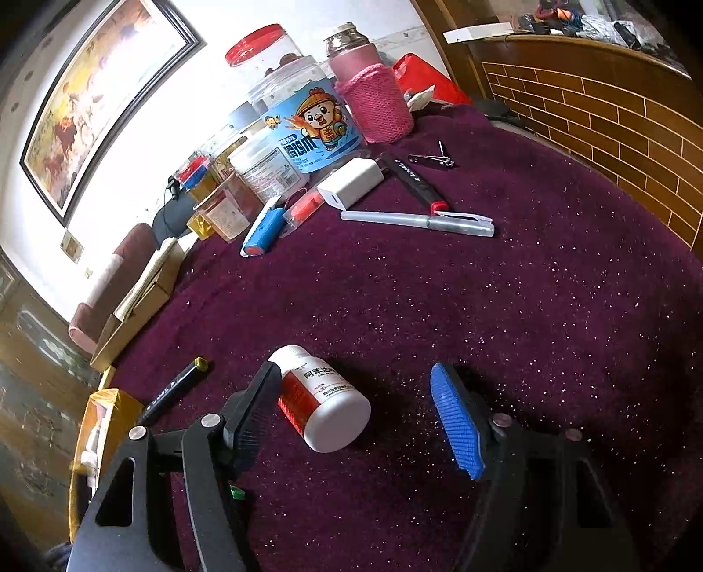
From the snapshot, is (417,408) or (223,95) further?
(223,95)

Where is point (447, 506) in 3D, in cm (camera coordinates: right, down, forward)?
(3.8, 8.5, 8.1)

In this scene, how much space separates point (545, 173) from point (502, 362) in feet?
0.430

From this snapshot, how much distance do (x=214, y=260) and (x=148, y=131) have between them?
5.308 feet

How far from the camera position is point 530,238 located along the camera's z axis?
13.5 centimetres

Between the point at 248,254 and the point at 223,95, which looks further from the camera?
the point at 223,95

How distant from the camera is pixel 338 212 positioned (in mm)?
263

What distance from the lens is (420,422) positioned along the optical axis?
111 mm

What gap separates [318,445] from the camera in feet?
0.337

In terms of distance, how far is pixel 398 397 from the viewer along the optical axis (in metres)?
0.124

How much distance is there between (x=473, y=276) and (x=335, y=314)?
91mm

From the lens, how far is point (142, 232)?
1.410 metres

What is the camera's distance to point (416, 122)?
11.75 inches

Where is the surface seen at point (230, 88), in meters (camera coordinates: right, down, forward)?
(-0.691, -1.181, 1.070)

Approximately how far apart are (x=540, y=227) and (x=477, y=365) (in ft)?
0.312

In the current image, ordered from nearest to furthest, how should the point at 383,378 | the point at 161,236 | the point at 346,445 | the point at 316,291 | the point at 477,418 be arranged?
the point at 477,418, the point at 346,445, the point at 383,378, the point at 316,291, the point at 161,236

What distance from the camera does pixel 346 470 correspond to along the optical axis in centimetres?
11.1

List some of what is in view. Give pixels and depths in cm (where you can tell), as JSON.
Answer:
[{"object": "black pen", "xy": [412, 178], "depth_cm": 21.1}, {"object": "red-lidded jar", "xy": [259, 52]}, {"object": "white pen", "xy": [418, 219], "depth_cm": 18.4}, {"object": "yellow box", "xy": [106, 402]}, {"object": "pink-sleeved flask", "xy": [373, 100], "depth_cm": 26.6}, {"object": "white pill bottle", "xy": [324, 399], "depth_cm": 10.4}]
